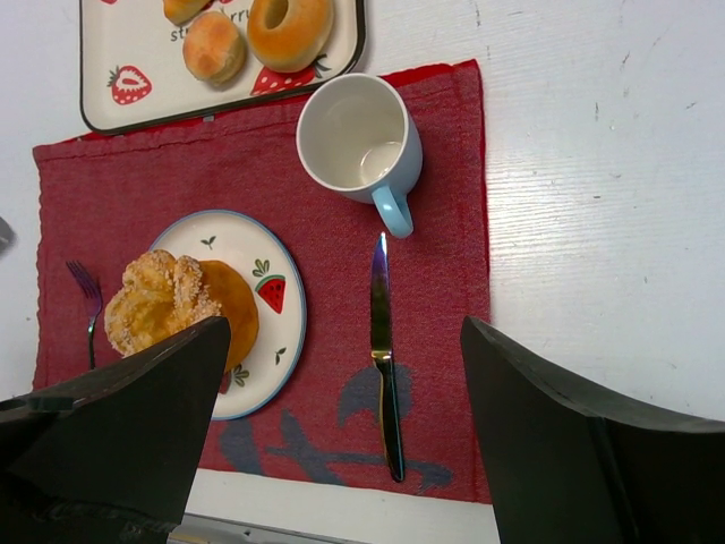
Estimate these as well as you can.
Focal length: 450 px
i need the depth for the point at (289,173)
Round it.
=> Its depth is about 43 centimetres.
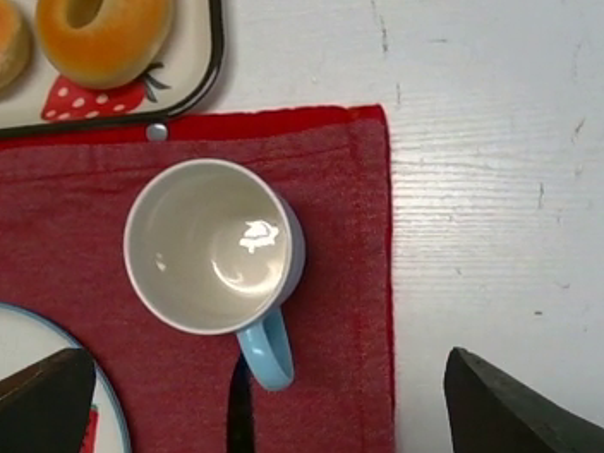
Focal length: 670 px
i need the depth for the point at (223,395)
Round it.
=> Its depth is about 41 centimetres.
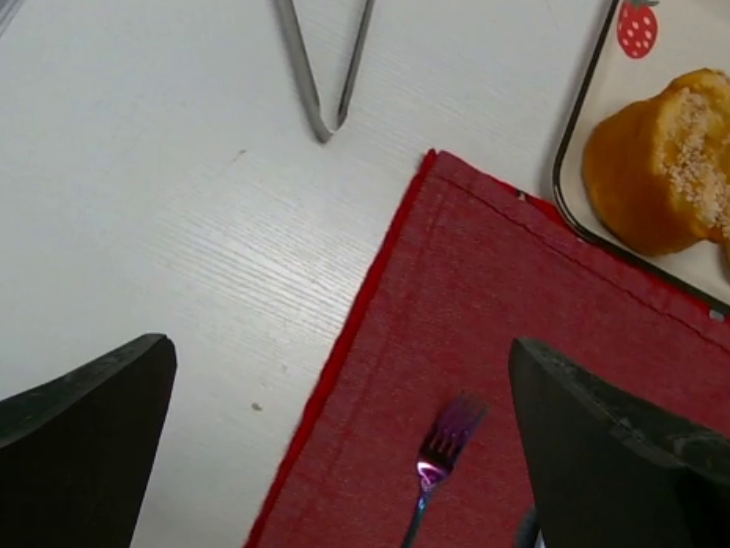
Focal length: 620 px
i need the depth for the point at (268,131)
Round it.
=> Its depth is about 42 centimetres.
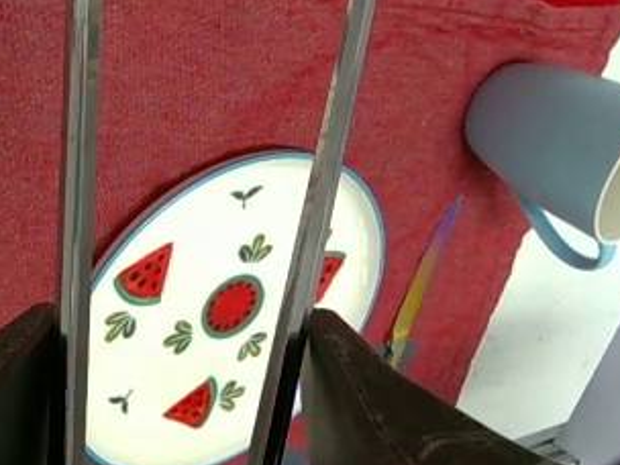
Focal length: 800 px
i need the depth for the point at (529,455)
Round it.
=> Its depth is about 8 centimetres.
